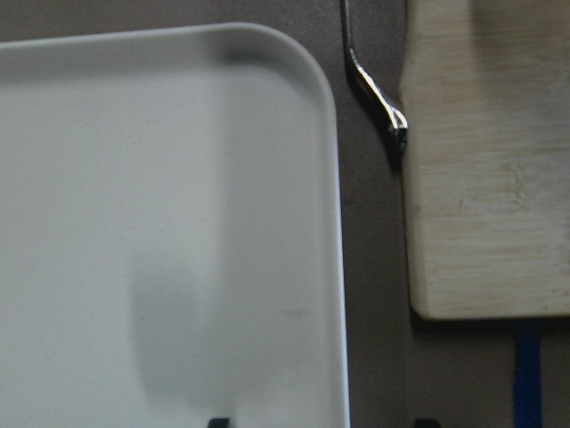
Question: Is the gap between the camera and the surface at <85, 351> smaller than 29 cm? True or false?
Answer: true

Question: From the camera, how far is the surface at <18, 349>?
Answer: 16.3 cm

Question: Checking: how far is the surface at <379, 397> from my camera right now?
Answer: 15.2 cm

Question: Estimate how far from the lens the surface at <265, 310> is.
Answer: 15.5 cm

